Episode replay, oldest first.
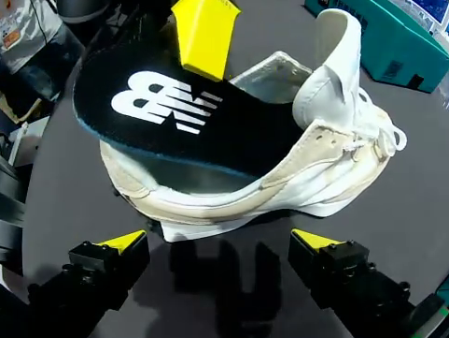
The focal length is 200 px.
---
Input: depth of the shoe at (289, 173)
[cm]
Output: Maybe 10.2 cm.
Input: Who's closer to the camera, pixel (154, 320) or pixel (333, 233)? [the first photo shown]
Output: Looks like pixel (154, 320).
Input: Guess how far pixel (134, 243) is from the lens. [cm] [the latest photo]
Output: About 9.5 cm from the camera.
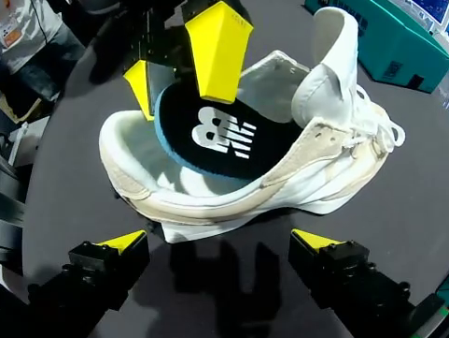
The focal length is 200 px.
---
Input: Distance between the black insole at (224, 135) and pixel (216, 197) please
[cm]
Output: My estimate is 3.4 cm.
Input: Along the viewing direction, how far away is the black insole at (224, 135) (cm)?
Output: Maybe 10.9 cm.
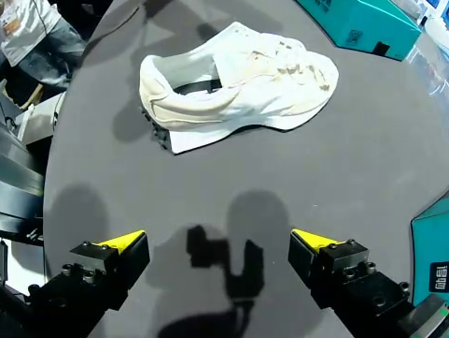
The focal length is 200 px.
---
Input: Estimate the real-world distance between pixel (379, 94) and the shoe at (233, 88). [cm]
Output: The distance is about 34.4 cm.
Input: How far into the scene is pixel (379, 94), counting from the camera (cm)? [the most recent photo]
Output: It's roughly 29.9 cm from the lens.
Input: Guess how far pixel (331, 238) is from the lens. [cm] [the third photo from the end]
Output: Approximately 17.3 cm.
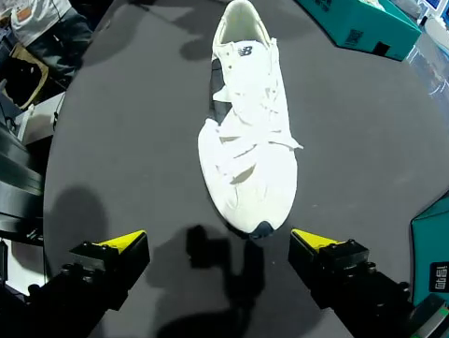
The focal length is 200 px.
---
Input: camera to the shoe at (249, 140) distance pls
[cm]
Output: Somewhere near 18.2 cm.
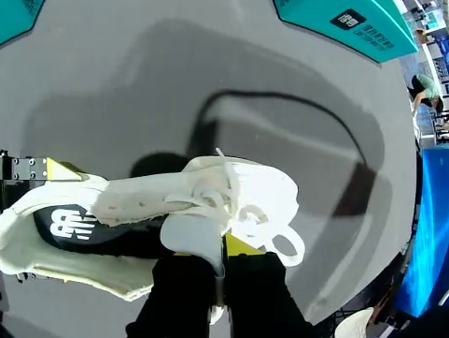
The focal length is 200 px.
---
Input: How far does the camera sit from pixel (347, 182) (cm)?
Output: It's roughly 30.4 cm from the lens.
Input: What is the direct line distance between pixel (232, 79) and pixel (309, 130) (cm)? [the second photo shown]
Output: Around 4.3 cm, point to point.
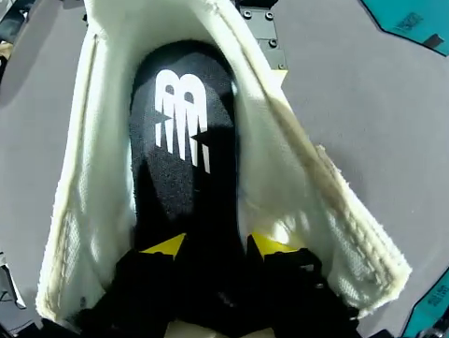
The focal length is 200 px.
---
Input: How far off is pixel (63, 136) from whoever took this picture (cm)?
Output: 14.4 cm from the camera.
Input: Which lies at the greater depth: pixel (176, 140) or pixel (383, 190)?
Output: I'd go with pixel (383, 190).
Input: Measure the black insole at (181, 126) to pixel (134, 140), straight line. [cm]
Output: They're about 3.0 cm apart.
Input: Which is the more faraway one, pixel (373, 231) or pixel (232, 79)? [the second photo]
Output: Pixel (373, 231), I'd say.
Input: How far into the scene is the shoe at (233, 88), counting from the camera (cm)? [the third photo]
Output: Close to 18.5 cm.
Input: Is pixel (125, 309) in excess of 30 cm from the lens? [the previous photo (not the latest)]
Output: nope
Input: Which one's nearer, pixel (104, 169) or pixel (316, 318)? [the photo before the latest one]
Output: Pixel (104, 169), it seems.
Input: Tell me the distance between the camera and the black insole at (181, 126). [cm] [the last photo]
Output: Maybe 10.5 cm.
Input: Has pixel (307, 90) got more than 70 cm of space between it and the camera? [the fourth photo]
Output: nope
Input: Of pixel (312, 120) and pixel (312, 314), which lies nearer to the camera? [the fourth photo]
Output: Pretty sure it's pixel (312, 314).
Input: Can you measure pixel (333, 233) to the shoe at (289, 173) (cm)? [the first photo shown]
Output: It's about 12.5 cm.
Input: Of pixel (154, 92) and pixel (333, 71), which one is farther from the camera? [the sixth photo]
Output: Pixel (333, 71) sits farther back.
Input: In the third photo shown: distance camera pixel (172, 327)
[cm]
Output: Its depth is about 18.2 cm.
